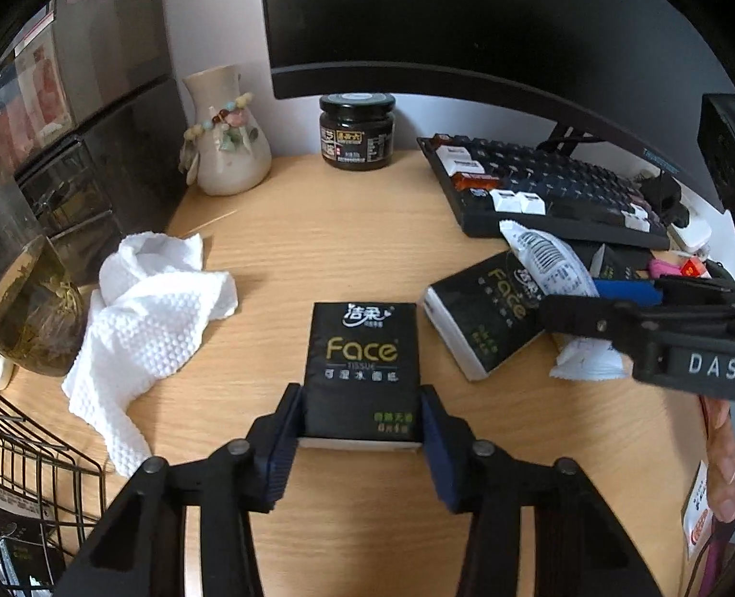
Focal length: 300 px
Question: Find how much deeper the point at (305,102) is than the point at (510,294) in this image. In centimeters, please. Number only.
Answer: 8.9

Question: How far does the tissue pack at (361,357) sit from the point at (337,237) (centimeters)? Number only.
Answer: 9.8

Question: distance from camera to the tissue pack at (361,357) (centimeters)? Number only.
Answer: 11.7

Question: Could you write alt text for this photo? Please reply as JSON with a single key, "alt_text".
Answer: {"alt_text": "A gripper's two jaws hold a small black pack labelled Face on a cluttered wooden desk, with a keyboard, a vase, a jar and a crumpled white cloth around it."}

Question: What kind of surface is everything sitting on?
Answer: Most things are on a light brown desktop with a wood-grain look.

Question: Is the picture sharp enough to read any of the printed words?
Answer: Yes, it's clear enough to read some of the larger lettering, such as the word "Face".

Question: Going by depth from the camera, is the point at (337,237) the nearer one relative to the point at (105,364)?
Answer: No

